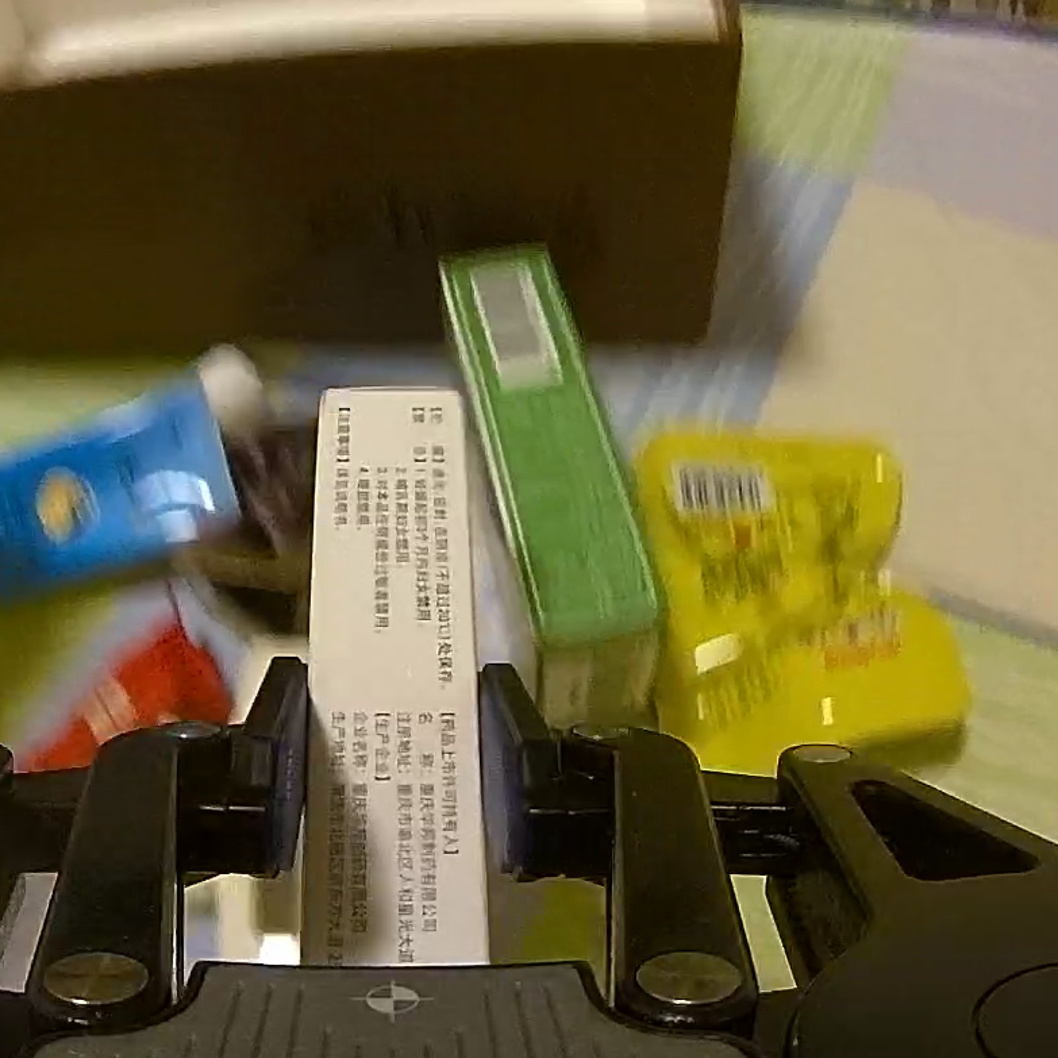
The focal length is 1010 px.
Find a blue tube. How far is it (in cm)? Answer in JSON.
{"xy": [96, 500], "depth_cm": 28.7}
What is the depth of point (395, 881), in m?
0.12
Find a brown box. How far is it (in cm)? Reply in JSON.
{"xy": [164, 92], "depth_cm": 25.7}
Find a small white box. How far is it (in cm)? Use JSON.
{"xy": [396, 860], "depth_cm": 11.7}
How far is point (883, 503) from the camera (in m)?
0.27
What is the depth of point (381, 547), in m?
0.14
